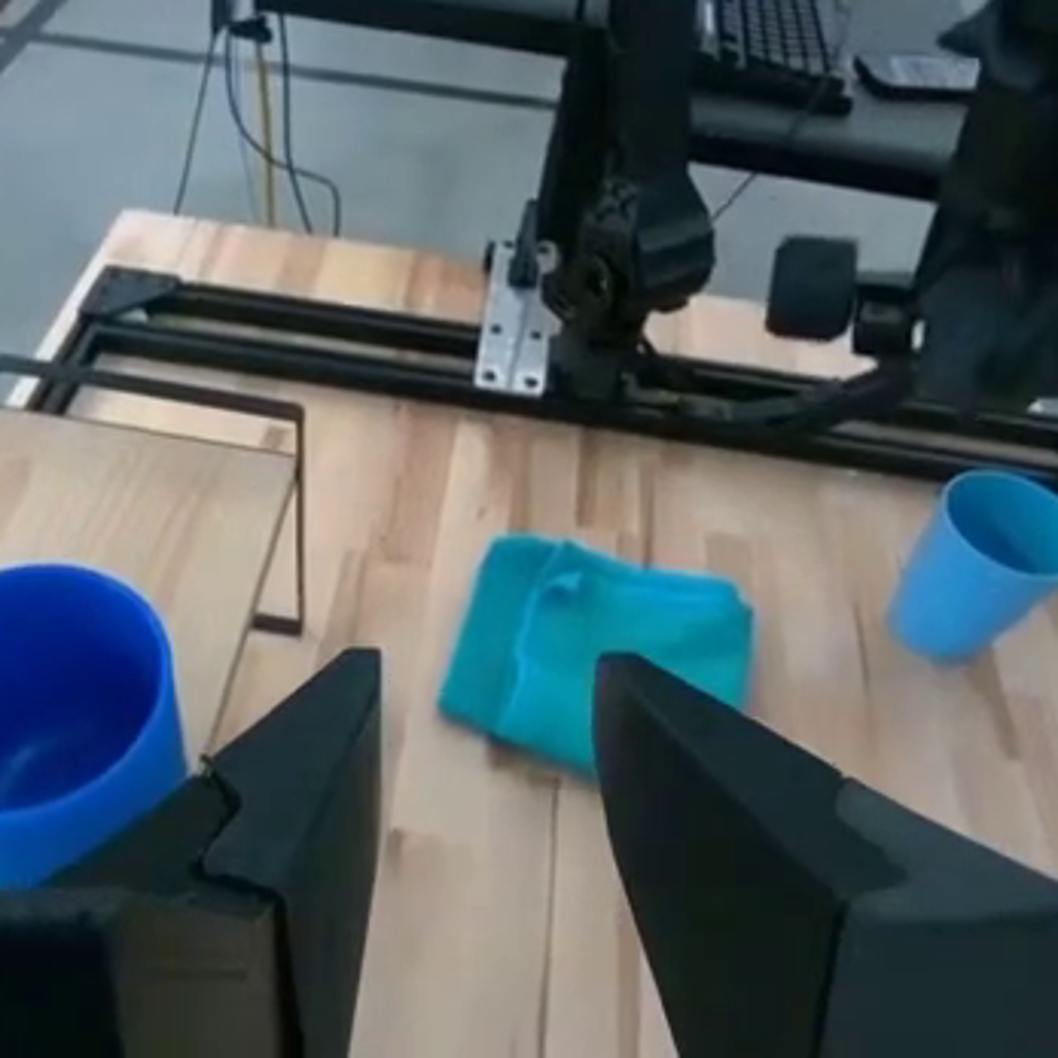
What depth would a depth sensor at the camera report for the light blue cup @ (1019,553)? 573 mm
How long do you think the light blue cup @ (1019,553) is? 114 mm
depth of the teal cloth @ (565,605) 594 mm
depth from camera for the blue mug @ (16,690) 337 mm
